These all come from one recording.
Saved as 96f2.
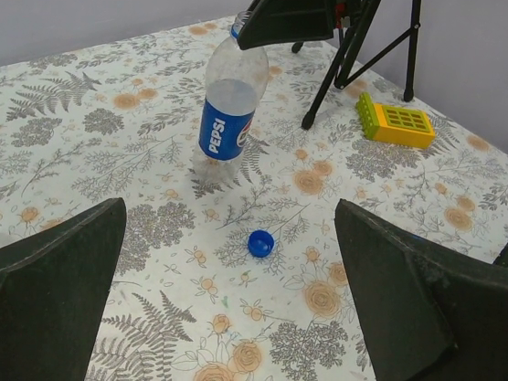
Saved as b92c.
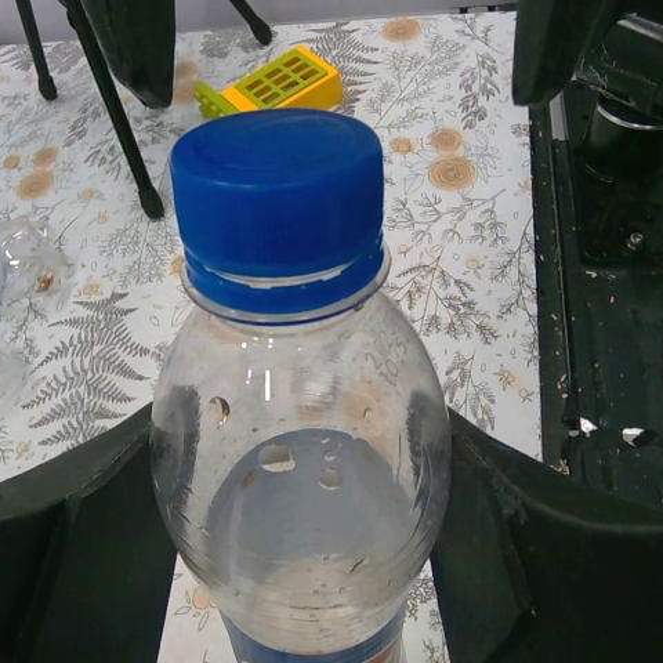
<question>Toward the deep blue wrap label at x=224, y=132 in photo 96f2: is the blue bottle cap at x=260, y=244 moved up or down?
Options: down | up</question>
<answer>up</answer>
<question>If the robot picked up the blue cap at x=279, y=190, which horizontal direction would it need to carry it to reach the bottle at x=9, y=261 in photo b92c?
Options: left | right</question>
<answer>left</answer>
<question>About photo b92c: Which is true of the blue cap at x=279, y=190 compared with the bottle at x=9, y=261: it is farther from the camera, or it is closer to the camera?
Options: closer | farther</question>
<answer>closer</answer>
